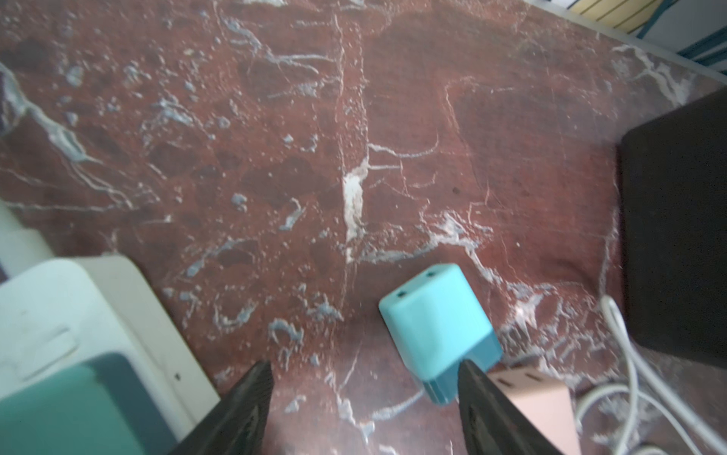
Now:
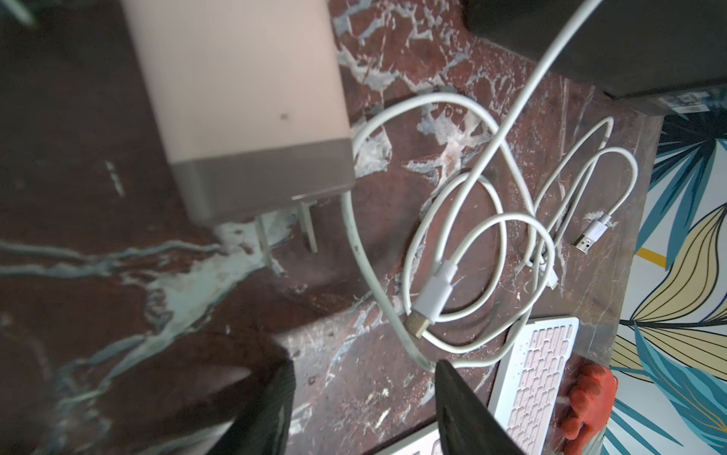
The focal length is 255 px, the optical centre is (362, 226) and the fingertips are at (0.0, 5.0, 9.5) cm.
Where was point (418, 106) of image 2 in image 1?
[599, 396]
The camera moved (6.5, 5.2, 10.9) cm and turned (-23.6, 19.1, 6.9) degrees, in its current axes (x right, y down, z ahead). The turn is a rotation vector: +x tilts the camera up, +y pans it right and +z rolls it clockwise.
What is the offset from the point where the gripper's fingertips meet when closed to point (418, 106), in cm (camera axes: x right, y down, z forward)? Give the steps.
Same point in image 1: (599, 396)
Lens distortion: small, but non-square pixels can throw off triangulation
Depth ≈ 11.1 cm
Right of the camera ≈ 2.4 cm
Down from the camera ≈ -4.9 cm
Offset = (right, down, depth) − fingertips = (2.4, -4.9, 11.1) − (0.0, 5.0, 9.5) = (2.4, -9.9, 1.6) cm
If I closed now, would that point be between the fingertips? no
